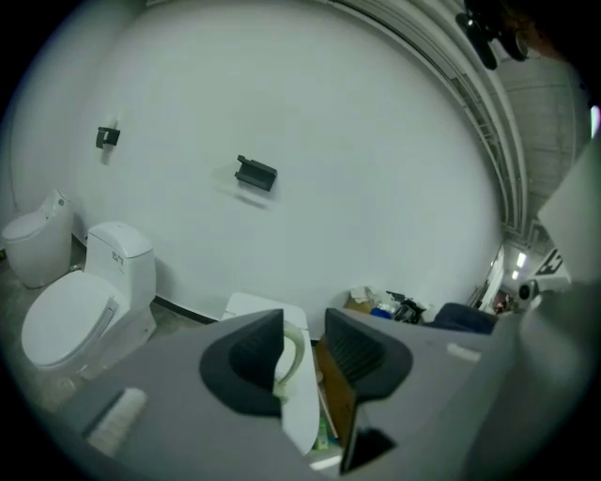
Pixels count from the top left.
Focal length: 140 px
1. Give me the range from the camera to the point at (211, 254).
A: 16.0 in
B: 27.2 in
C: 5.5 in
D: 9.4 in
B
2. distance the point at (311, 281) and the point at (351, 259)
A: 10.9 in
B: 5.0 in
A
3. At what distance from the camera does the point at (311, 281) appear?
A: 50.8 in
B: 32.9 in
B
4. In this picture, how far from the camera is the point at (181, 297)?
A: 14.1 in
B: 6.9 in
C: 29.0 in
C
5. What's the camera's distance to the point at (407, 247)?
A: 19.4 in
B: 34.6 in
B
